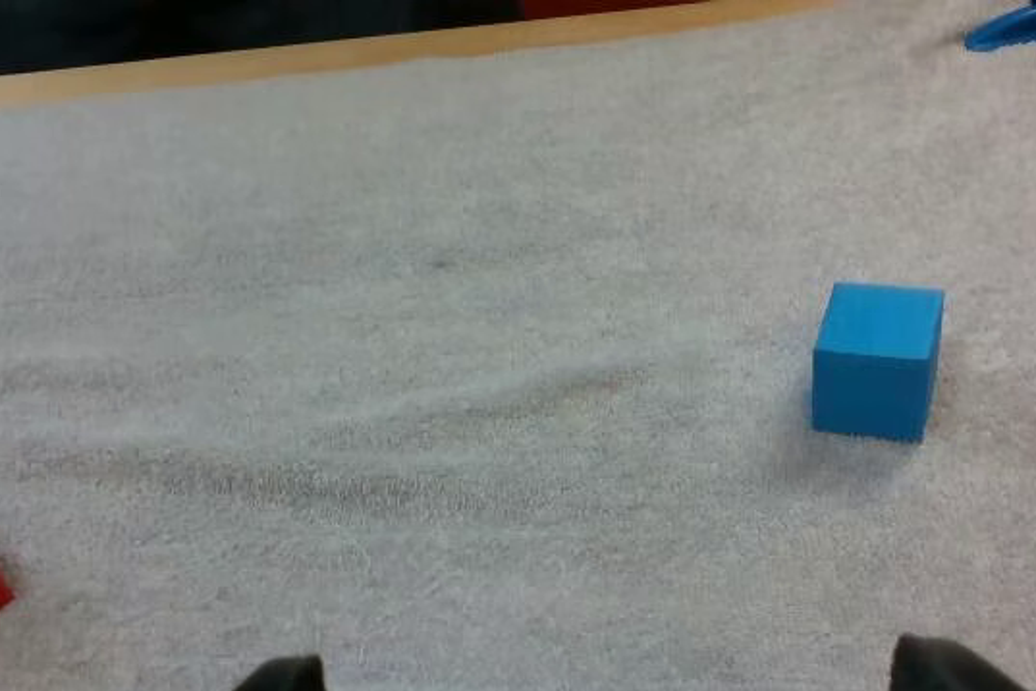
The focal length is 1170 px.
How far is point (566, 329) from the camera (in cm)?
50.5
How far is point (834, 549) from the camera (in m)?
0.40
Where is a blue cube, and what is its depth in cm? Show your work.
Location: (878, 342)
Opposite edges: (866, 436), (884, 286)
Size in the image = √((884 - 866)² + (436 - 286)²) = 151 px
True size ≈ 5.5 cm
Depth = focal length × true size / size in the image = 1170 × 5.5 / 151 = 42.6 cm
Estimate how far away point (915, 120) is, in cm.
56.7
